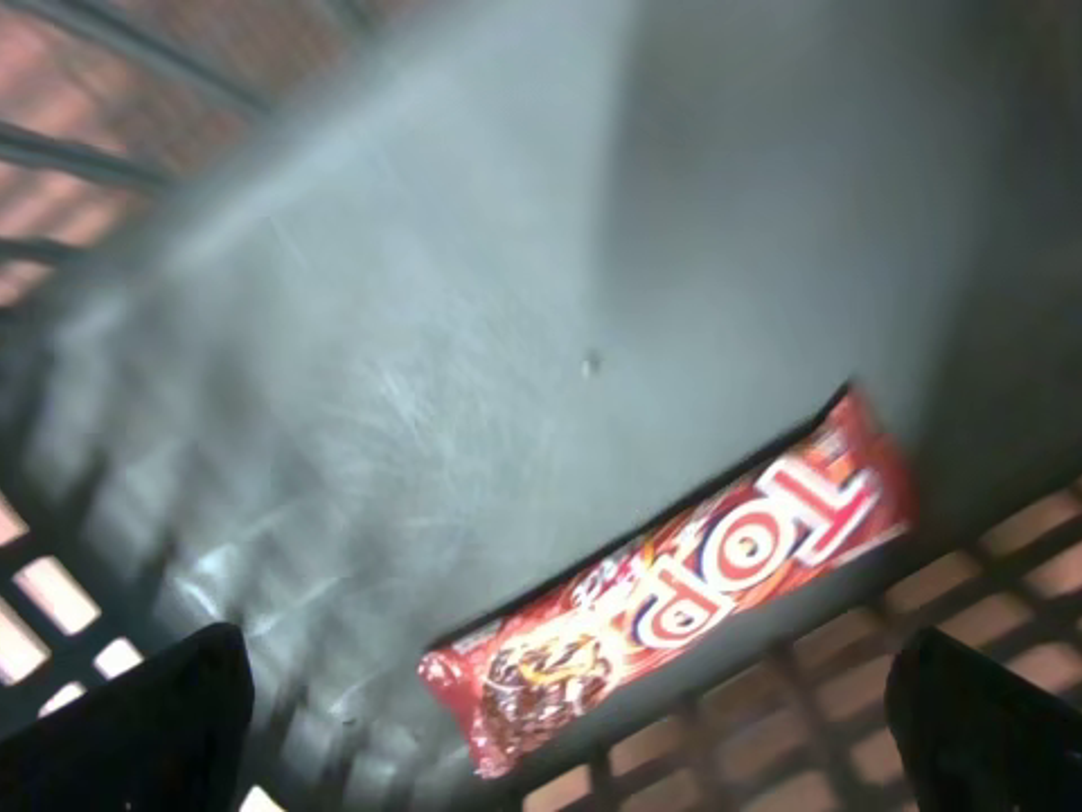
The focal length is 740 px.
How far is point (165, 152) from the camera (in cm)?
19.2
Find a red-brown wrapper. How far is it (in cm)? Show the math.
Pixel: (808, 506)
Opposite edges: (457, 721), (893, 448)
Span in pixels = sqrt((893 - 457)^2 + (721 - 448)^2) = 514 px
Physical span: about 17.6 cm
Distance = focal length * physical span / span in pixels = 740 * 17.6 / 514 = 25.3 cm
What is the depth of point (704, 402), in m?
0.241
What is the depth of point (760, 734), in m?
0.225
